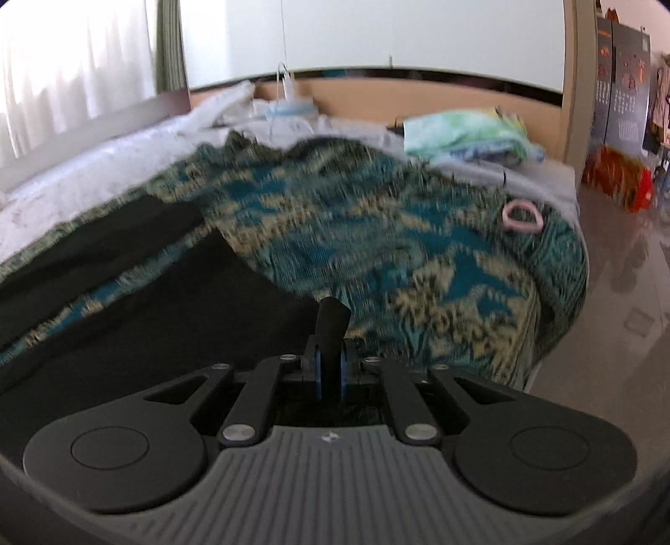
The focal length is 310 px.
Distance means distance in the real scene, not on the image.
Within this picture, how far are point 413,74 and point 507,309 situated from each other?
0.606 meters

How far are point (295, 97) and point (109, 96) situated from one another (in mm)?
1093

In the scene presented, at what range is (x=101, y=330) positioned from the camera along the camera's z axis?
0.185m

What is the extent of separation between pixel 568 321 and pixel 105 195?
26.73 inches

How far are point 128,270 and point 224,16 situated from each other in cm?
112.4

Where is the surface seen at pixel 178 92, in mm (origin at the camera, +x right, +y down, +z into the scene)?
(-810, -905, 1318)

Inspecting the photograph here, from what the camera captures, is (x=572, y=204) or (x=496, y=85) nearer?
(x=572, y=204)

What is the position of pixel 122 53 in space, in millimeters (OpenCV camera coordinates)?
(-1036, -1049, 1009)

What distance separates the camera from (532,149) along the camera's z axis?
34.1 cm

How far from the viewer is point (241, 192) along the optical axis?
0.351m

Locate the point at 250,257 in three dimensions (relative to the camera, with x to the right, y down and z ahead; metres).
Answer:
(-0.066, -0.006, 0.245)

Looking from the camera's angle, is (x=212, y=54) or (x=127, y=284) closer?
(x=127, y=284)

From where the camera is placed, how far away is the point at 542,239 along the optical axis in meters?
0.236

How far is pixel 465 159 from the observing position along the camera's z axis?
376mm

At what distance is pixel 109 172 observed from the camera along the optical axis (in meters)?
0.588

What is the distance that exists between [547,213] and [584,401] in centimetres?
72.1

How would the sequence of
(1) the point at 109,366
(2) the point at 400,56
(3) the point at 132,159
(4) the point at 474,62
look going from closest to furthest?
(1) the point at 109,366 < (4) the point at 474,62 < (2) the point at 400,56 < (3) the point at 132,159

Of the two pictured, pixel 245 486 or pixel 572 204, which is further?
pixel 572 204

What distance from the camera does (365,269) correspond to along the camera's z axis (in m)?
0.219

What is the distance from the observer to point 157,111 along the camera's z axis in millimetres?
1298

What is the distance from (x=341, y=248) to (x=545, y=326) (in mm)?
190

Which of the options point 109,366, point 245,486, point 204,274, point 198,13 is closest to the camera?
point 245,486

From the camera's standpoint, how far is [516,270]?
8.39 inches
